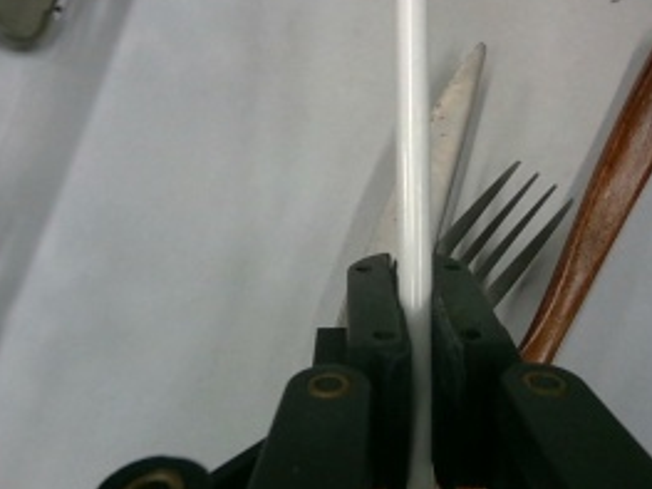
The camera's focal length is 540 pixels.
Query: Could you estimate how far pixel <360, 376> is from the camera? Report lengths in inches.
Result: 2.9 in
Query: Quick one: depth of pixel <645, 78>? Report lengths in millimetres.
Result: 146 mm
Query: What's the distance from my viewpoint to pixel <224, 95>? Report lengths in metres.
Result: 0.167 m
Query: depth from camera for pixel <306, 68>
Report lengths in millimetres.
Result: 165 mm
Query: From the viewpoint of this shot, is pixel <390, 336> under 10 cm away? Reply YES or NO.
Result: YES
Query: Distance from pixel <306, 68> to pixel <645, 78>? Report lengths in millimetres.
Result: 97 mm
